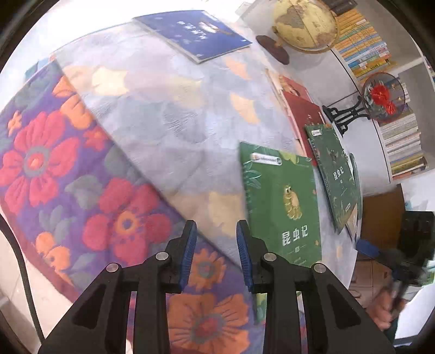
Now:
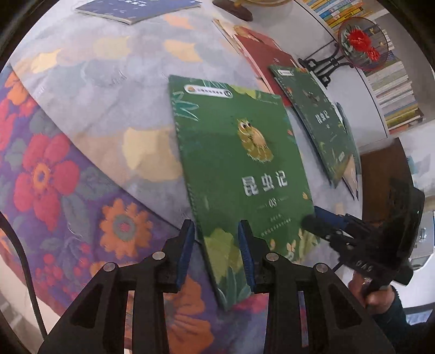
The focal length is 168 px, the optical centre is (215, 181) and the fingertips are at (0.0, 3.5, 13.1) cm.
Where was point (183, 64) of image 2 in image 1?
[247, 127]
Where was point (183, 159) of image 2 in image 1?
[250, 220]
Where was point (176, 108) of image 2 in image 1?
[247, 177]
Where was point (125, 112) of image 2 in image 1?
[208, 174]
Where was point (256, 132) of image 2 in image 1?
[294, 195]
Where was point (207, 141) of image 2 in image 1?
[267, 205]
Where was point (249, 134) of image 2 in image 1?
[289, 197]
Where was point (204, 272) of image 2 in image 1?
[251, 296]
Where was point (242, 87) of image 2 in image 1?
[287, 152]
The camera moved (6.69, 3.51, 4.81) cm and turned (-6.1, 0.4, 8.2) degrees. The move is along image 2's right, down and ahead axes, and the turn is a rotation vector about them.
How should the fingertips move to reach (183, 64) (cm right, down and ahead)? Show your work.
Match in image 1: (247, 127)
Lens distortion: too large to triangulate
Depth by eye ≈ 15.9 cm
Right of the camera ≈ -3.7 cm
Down from the camera ≈ -13.6 cm
From the fingertips = (right, down, depth) - fingertips = (-3.7, -13.6, 15.9) - (0.0, 3.5, 13.1) = (-3.7, -17.1, 2.8) cm
Would closing now pinch that exact spot? no
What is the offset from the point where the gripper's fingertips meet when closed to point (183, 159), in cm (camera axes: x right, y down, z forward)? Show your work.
Match in image 1: (250, 220)
Lens distortion: small
Without the rotation = (250, 220) rotated by (6.1, -0.4, -8.2) degrees = (252, 196)
Shift in x = 252 - 183 = 69 px
Pixels from centre = 252 - 215 = 37 px
Depth = (focal length × move right - pixels from centre × move ahead) / shift = (168 × 6.69 - 37 × 4.81) / 69 = (1123.92 - 177.97) / 69 = 945.95 / 69 = 13.7 cm
Right of the camera = (x - centre x) × depth / focal length = (183 - 215) × 13.7 / 168 = -2.6 cm
Down from the camera = (y - centre y) × depth / focal length = (159 - 181) × 13.7 / 168 = -1.8 cm
From the fingertips = (right, down, depth) - fingertips = (-2.6, -1.8, 13.7) - (0.0, 3.5, 13.1) = (-2.6, -5.3, 0.6) cm
Would closing now pinch that exact spot? no
